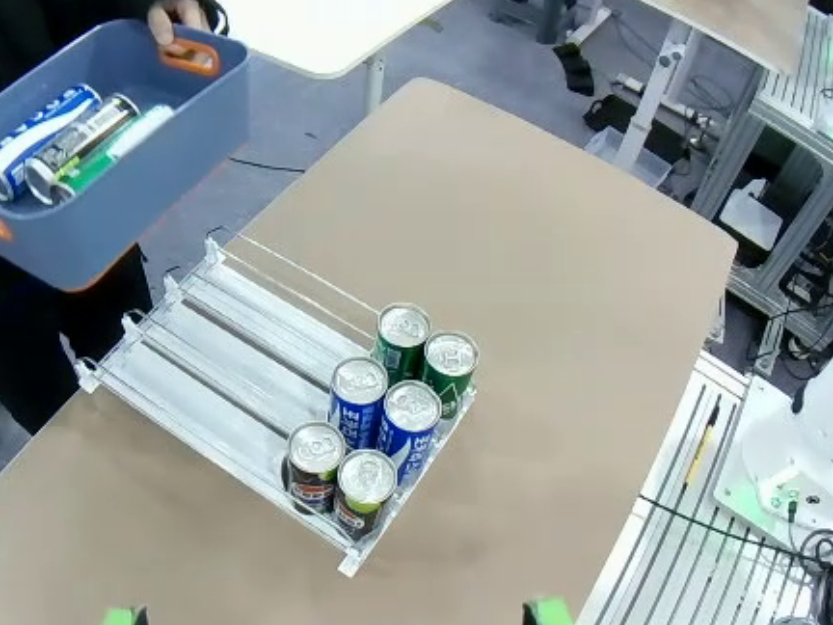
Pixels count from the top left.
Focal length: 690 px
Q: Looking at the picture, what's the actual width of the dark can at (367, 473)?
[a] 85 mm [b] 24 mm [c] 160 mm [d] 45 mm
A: [d] 45 mm
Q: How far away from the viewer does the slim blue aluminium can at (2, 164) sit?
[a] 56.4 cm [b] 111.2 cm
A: [a] 56.4 cm
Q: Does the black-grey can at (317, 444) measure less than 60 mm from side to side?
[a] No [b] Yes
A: [b] Yes
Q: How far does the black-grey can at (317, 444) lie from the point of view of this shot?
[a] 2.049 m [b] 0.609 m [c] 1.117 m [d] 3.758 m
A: [b] 0.609 m
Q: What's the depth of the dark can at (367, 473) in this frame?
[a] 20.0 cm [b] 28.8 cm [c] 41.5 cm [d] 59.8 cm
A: [d] 59.8 cm
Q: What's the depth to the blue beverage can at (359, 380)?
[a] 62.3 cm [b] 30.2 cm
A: [a] 62.3 cm
